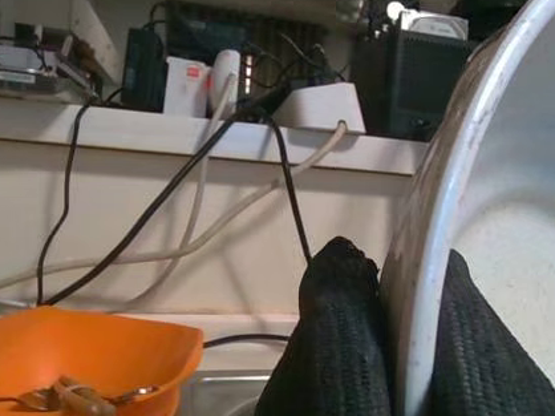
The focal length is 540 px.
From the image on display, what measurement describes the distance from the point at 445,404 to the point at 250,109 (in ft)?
1.693

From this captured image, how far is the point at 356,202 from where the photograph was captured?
1.979 feet

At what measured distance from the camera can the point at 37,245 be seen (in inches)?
21.68

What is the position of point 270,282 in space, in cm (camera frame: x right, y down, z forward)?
(-0.7, 8.5, 59.7)

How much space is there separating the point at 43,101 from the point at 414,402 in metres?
0.516

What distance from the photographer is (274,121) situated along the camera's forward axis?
0.574 metres

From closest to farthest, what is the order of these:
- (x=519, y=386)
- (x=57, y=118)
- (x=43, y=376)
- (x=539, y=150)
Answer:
1. (x=519, y=386)
2. (x=539, y=150)
3. (x=43, y=376)
4. (x=57, y=118)

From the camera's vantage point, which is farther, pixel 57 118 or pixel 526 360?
pixel 57 118

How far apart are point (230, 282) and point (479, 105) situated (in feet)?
1.761

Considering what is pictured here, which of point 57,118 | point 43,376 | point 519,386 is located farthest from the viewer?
point 57,118

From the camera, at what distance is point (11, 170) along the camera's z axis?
1.779 ft

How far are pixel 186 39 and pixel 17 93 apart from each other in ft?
0.614

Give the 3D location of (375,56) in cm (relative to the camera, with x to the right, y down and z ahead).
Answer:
(13.4, -20.6, 73.6)

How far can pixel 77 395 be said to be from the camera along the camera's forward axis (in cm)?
31.1

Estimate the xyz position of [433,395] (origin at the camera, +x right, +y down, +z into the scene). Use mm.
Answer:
(18, 22, 61)

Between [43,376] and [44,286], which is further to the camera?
[44,286]

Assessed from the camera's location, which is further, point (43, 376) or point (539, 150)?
point (43, 376)

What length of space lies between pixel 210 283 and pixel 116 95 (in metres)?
0.236

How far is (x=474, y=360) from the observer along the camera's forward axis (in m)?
0.059

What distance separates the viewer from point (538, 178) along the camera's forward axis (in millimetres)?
138

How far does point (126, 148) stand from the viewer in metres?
0.530

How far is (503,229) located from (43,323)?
16.60 inches

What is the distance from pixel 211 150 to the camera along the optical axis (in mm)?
546
